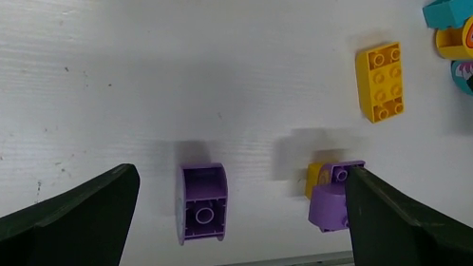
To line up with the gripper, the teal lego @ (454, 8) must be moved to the left in this image.
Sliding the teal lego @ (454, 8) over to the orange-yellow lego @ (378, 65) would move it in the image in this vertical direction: down.
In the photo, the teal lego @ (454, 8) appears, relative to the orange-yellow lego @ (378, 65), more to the right.
